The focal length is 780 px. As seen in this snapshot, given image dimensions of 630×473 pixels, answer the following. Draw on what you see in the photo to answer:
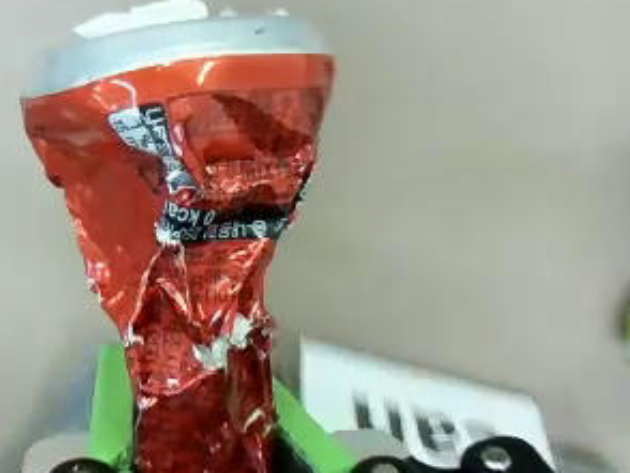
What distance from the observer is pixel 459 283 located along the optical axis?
0.312 metres

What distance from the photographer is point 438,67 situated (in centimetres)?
28.3

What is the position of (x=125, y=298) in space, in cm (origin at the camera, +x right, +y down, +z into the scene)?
(-2.8, 0.9, 11.2)

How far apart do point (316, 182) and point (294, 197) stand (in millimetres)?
177

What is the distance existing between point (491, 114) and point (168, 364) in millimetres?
210

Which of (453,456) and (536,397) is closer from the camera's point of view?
(453,456)

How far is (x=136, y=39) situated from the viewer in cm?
10.2

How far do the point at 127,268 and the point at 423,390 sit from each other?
215 mm

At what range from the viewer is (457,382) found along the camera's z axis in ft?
1.052

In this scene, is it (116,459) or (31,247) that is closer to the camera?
(116,459)

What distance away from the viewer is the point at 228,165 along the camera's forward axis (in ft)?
0.347

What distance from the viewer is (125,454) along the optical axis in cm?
11.1

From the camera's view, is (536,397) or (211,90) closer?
(211,90)

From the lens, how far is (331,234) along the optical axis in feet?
0.972

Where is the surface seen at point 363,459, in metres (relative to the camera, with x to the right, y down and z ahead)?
(0.008, 0.033, 0.112)

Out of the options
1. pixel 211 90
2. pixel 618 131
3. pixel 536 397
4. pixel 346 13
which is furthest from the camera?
pixel 536 397

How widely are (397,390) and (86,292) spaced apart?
4.96 inches

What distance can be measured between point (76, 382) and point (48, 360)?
0.014 m

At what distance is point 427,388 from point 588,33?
0.504ft

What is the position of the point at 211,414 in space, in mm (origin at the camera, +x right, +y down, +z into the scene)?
(-15, 27, 117)

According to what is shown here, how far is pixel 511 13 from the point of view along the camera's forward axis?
0.924ft

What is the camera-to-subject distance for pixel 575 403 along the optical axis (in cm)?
34.0

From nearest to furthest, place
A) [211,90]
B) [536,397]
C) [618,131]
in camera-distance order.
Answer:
[211,90], [618,131], [536,397]
